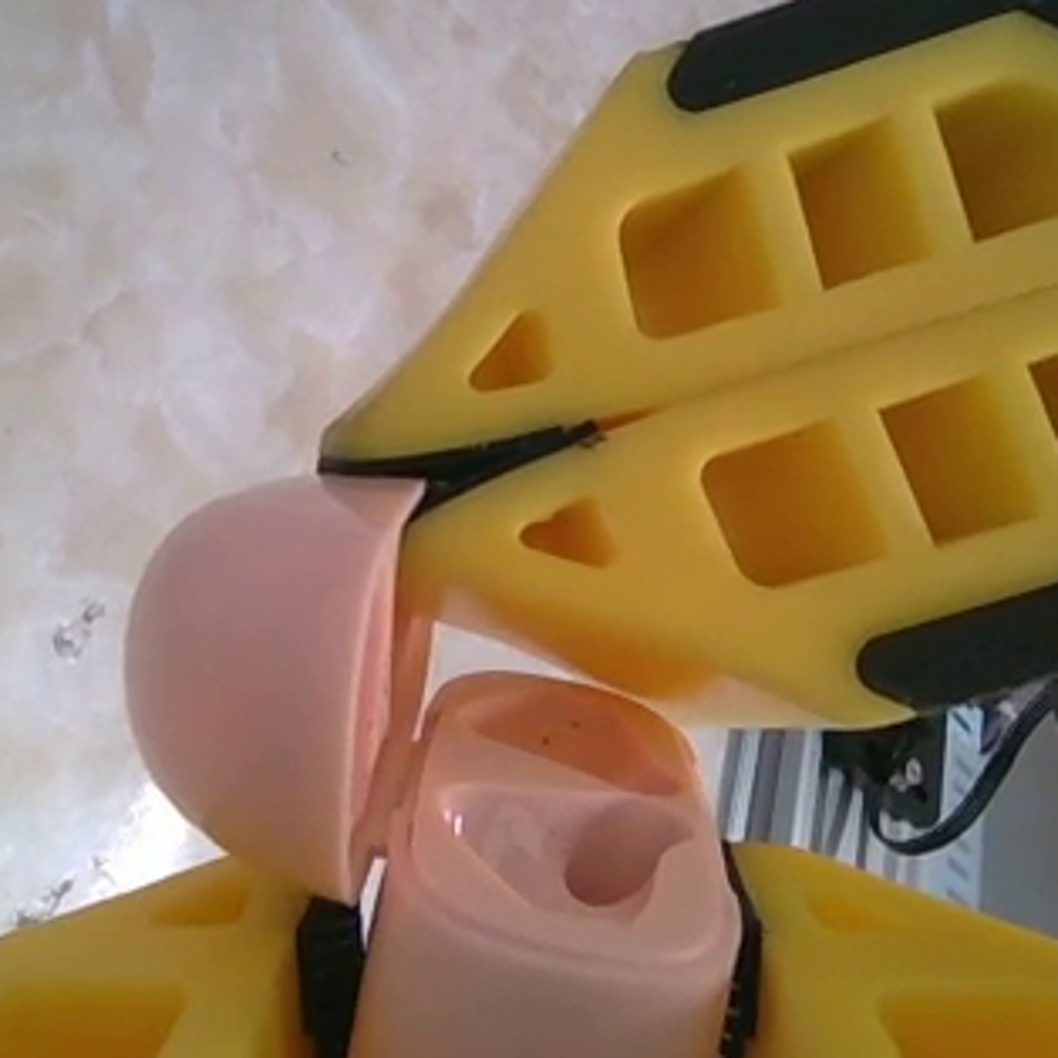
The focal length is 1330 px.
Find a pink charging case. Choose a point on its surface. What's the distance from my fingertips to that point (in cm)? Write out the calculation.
Where the fingertips would meet: at (531, 909), depth ≈ 9.4 cm
Pink charging case: at (527, 1025), depth ≈ 7.3 cm
Forward = object depth - fingertip depth = 7.3 - 9.4 = -2.1 cm
Right of the fingertips ≈ 0.0 cm
Down from the fingertips ≈ -0.1 cm
Distance = √(forward² + right² + down²) = √((-2.1)² + 0.0² + (-0.1)²) = 2.1 cm
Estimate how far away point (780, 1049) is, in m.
0.075
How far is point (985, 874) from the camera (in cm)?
53.3
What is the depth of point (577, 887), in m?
0.082
